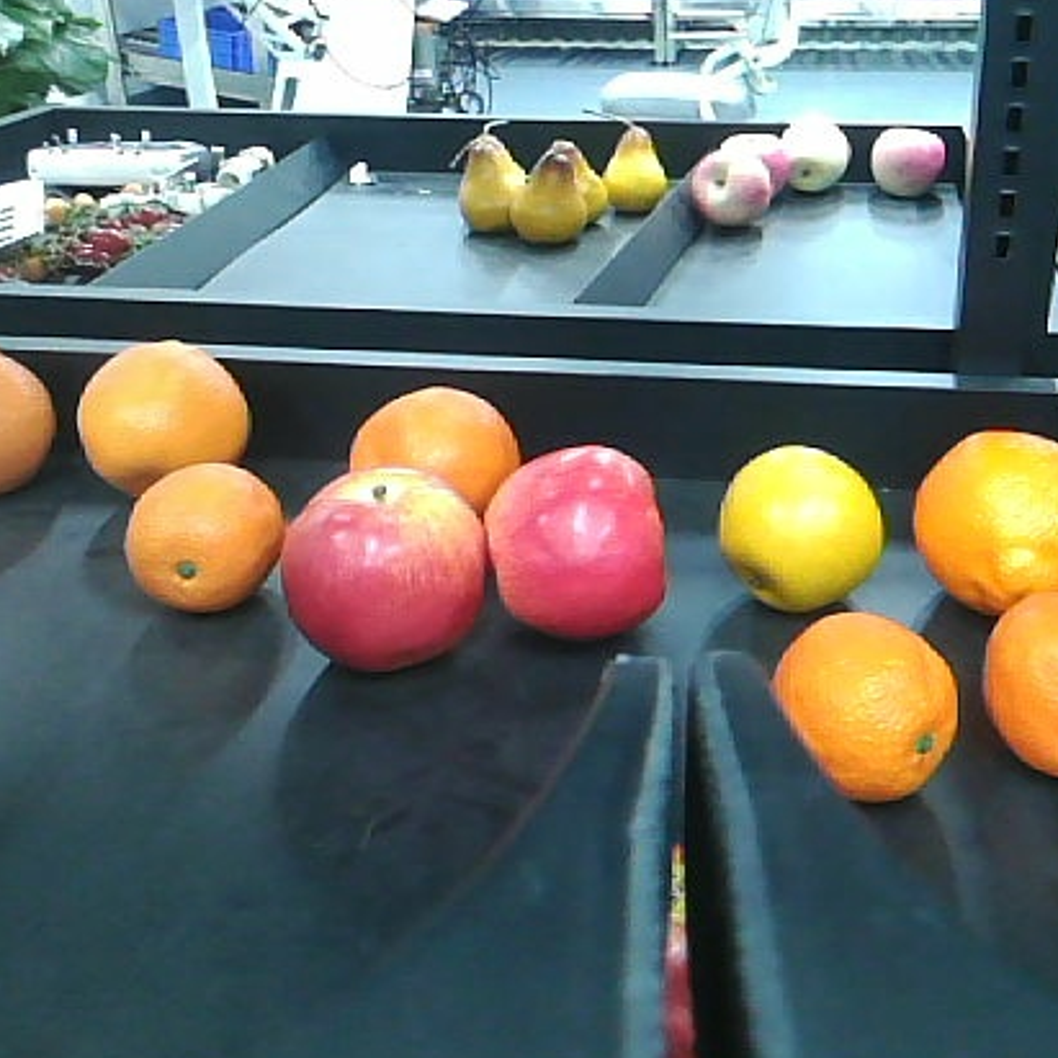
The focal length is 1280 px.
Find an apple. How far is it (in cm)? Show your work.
Position in the image: (384, 549)
Edges: (281, 568), (485, 568)
Apparent size = 485 − 281 = 204 px
Actual size ≈ 9.1 cm
Distance = focal length × actual size ÷ apparent size = 1280 × 9.1 ÷ 204 = 57.1 cm
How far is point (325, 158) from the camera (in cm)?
151.0
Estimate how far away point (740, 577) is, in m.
0.649
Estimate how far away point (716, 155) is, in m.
1.304
